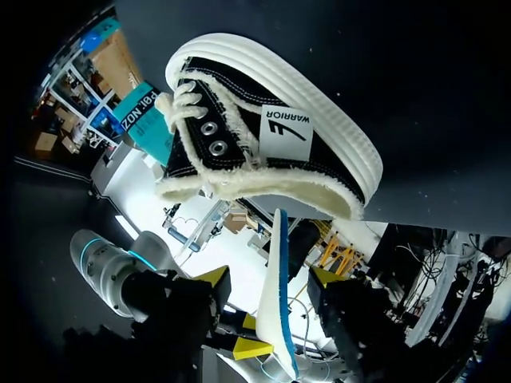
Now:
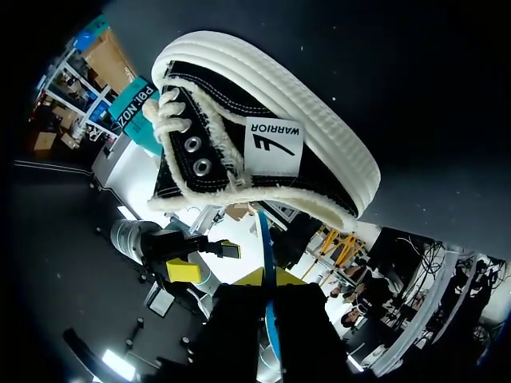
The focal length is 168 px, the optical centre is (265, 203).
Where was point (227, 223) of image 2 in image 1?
[225, 236]
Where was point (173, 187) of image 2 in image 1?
[187, 167]
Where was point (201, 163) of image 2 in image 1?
[217, 144]
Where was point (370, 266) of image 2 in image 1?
[370, 275]
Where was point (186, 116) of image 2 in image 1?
[202, 104]
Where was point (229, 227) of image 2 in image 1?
[227, 240]
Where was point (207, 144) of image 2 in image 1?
[223, 128]
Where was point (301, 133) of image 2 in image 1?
[311, 122]
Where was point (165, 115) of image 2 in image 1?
[181, 103]
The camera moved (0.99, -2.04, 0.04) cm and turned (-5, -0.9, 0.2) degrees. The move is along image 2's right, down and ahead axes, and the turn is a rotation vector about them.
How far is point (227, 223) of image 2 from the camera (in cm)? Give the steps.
Same point in image 1: (225, 236)
Lens distortion: small
Corrected for the turn = (225, 236) rotated by (5, 0.9, -0.2) degrees = (228, 221)
Shift in y = 221 - 223 = -2 px, too small to triangulate
Depth ≈ 305.7 cm
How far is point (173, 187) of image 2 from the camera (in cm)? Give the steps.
Same point in image 1: (187, 167)
Lens distortion: too large to triangulate
Depth ≈ 9.2 cm
